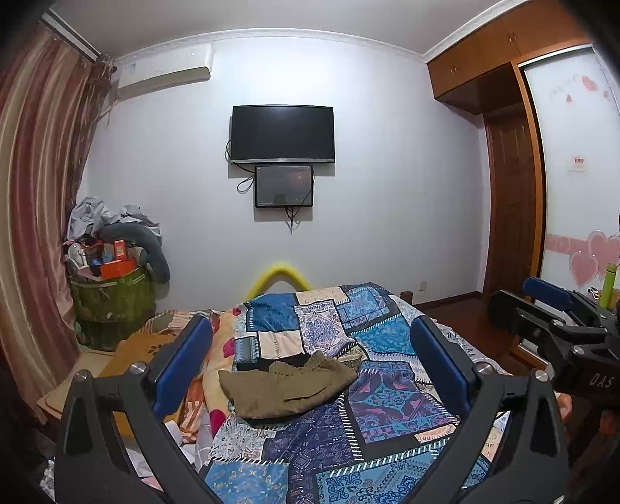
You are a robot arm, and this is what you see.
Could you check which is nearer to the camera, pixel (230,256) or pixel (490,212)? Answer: pixel (230,256)
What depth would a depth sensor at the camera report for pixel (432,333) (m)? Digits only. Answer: 0.11
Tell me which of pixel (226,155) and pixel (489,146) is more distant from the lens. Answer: pixel (489,146)
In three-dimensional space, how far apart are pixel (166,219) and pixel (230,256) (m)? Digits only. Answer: 0.57
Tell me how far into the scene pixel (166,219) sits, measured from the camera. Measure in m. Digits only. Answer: 1.50
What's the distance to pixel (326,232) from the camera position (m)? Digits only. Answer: 1.74
